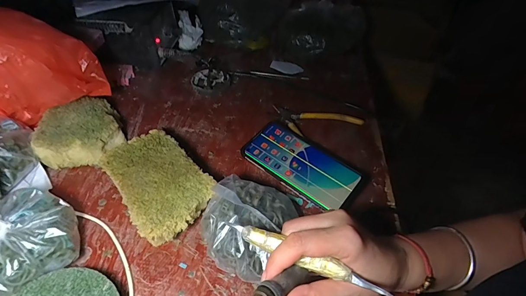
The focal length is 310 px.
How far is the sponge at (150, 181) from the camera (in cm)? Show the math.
Edge pixels: (134, 137), (185, 229)
Actual size across the line of sight ≈ 12.8 cm
Size in pixels = √((185 - 134)² + (229 - 137)²) = 105 px
Depth = focal length · actual size / size in pixels = 310 · 12.8 / 105 = 37.8 cm
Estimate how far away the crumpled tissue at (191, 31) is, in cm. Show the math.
Edge pixels: (187, 11), (187, 50)
Actual size across the line of sight ≈ 8.3 cm
Size in pixels = 50 - 11 = 39 px
Depth = focal length · actual size / size in pixels = 310 · 8.3 / 39 = 66.0 cm
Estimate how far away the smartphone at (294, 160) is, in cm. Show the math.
Edge pixels: (253, 137), (349, 197)
Actual size across the line of sight ≈ 15.8 cm
Size in pixels = √((349 - 253)² + (197 - 137)²) = 113 px
Depth = focal length · actual size / size in pixels = 310 · 15.8 / 113 = 43.3 cm
